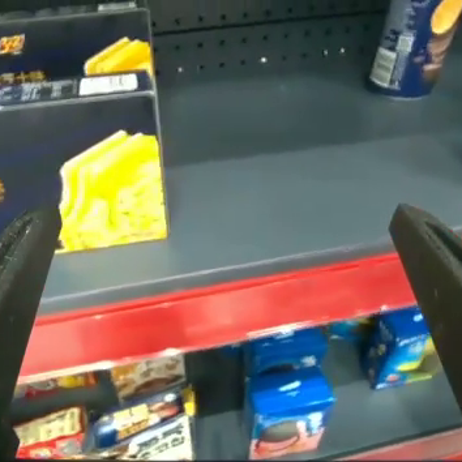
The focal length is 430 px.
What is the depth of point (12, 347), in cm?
9.4
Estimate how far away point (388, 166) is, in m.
0.360
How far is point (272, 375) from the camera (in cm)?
53.7
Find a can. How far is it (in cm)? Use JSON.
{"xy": [422, 20], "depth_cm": 38.7}
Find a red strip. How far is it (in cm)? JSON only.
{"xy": [199, 319], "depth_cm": 27.5}
